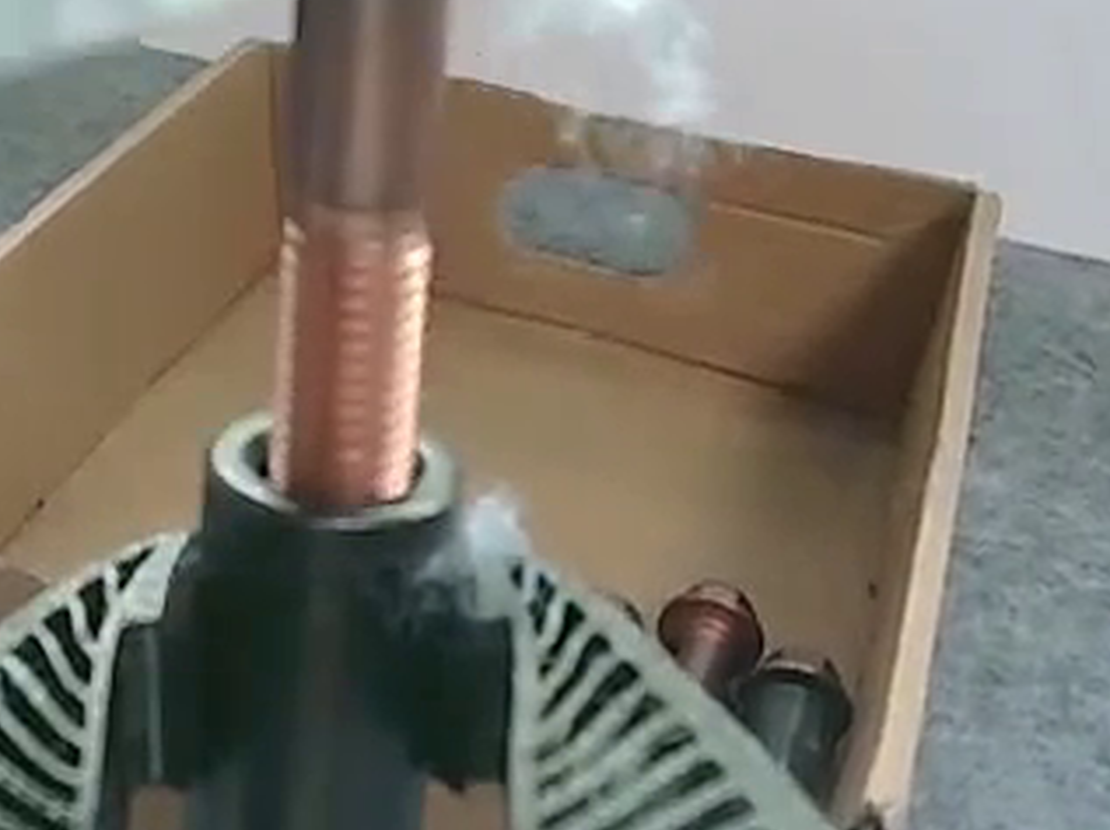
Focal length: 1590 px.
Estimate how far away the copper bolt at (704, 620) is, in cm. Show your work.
Real size ≈ 1.9 cm
Endpoints: (680, 596), (751, 667)
Size in pixels = √((751 - 680)² + (667 - 596)²) = 100 px
Distance = focal length · real size / size in pixels = 1590 · 1.9 / 100 = 30.2 cm
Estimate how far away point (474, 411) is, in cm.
39.1
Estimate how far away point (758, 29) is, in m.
0.477
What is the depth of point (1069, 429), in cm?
39.8
